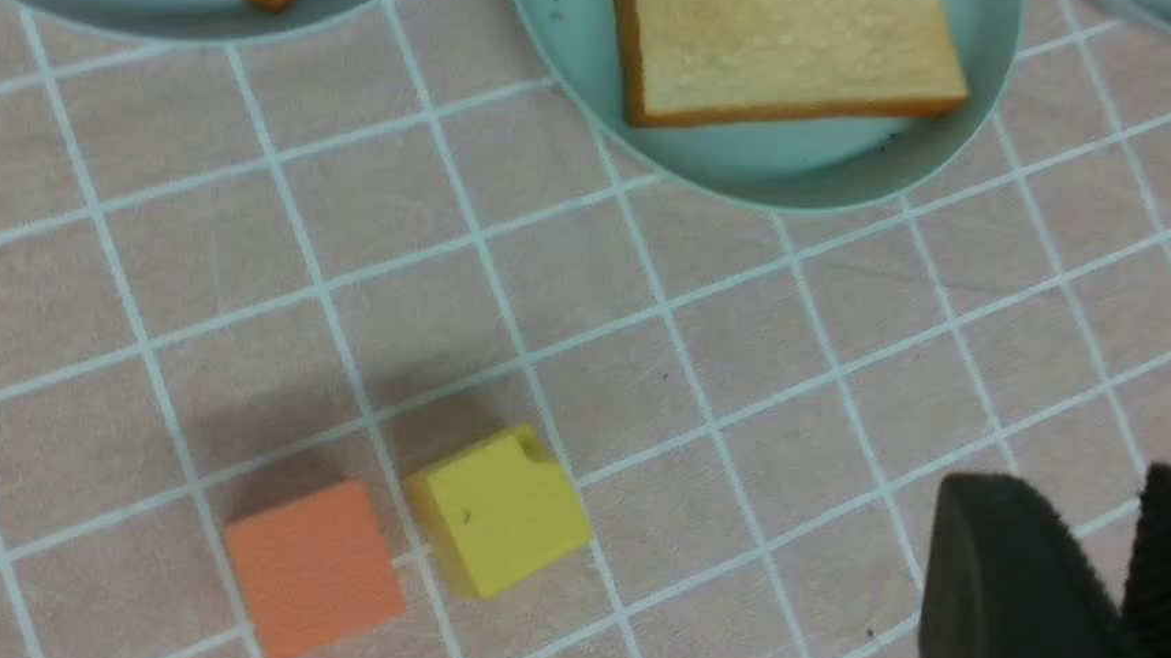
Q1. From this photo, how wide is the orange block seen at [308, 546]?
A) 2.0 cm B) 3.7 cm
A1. B)

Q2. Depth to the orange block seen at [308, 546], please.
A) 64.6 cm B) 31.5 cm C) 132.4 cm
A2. B)

